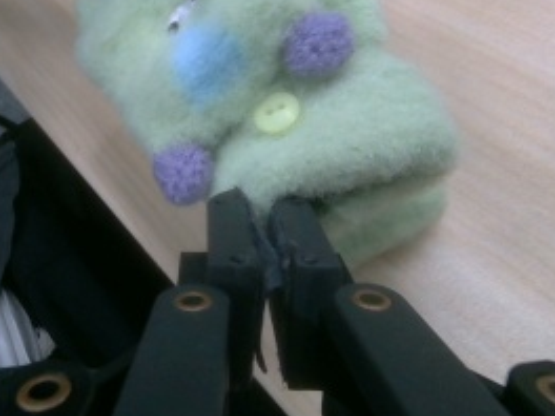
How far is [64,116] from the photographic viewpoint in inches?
7.58

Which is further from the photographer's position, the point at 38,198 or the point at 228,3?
the point at 38,198

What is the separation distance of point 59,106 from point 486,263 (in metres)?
0.179

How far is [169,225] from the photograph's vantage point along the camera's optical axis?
163 millimetres

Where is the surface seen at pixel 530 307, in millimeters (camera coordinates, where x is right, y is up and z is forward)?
(68, -27, 136)

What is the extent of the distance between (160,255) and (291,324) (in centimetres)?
9.0

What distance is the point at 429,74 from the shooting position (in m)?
0.172

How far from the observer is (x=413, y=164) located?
0.097m

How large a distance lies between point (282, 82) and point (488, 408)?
70 millimetres

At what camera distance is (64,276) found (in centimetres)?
24.5

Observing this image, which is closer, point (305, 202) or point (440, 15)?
point (305, 202)

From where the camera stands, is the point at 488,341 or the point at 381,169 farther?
the point at 488,341

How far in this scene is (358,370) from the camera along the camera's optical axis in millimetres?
62

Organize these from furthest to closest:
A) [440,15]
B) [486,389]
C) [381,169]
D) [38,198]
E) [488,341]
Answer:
[38,198] → [440,15] → [488,341] → [381,169] → [486,389]

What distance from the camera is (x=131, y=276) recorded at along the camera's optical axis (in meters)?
0.238

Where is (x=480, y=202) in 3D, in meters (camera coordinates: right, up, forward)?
(0.061, 0.002, 0.151)

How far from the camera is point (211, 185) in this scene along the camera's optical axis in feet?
0.336

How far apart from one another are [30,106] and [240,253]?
17.0 cm

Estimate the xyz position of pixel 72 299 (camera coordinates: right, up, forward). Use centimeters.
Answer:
(-11.3, -5.1, 23.9)

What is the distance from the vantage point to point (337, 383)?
73 millimetres

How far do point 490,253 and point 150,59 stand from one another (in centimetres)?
11.1

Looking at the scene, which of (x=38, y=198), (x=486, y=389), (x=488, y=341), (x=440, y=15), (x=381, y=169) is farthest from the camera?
(x=38, y=198)

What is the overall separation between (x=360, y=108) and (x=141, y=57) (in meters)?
0.051
